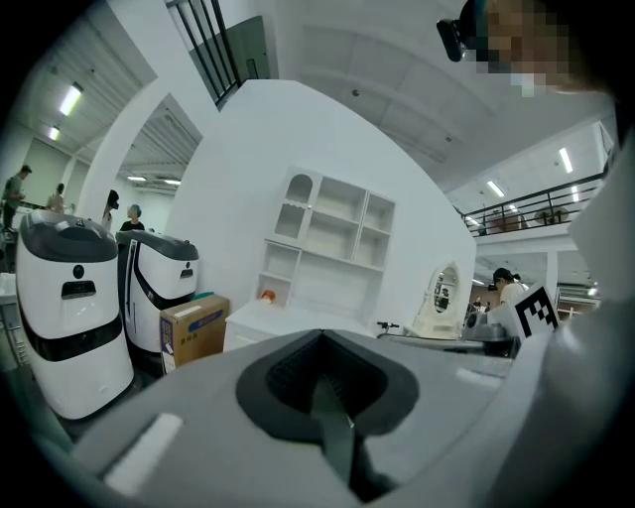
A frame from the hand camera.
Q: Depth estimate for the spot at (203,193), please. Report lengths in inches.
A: I'd estimate 48.4 inches.
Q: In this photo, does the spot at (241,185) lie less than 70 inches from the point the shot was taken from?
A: Yes.
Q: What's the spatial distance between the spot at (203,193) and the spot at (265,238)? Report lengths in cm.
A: Looks like 93.1 centimeters.
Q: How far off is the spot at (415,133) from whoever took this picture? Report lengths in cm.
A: 312.6 centimeters from the camera.
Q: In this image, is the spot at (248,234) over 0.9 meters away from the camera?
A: Yes.
